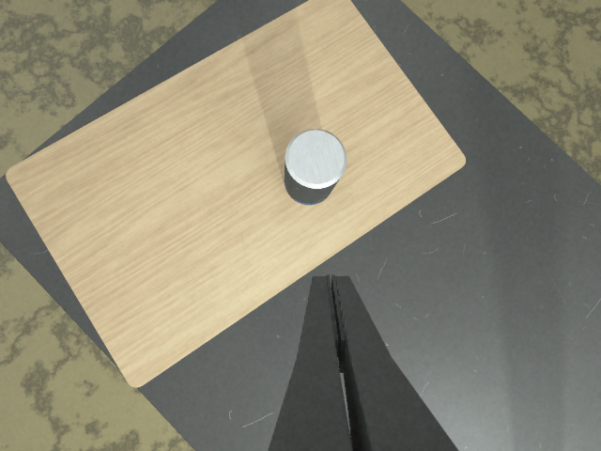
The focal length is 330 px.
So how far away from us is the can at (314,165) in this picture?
Depth: 381 millimeters.
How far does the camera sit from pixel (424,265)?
The depth is 486 millimeters.
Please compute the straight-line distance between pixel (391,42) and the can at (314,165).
I'd say 304 millimeters.
